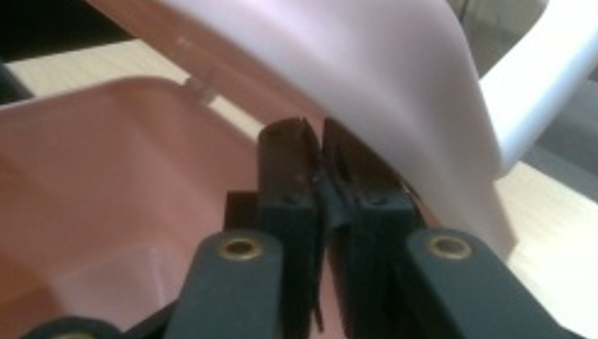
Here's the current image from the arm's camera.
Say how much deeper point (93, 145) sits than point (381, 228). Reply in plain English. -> 20.8 cm behind.
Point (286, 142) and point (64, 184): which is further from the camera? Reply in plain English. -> Point (64, 184) is deeper.
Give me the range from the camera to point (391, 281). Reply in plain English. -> That's 8.0 cm.
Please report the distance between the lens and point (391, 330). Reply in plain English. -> I'd say 8.2 cm.
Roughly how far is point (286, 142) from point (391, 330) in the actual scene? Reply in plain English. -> About 3.7 cm.
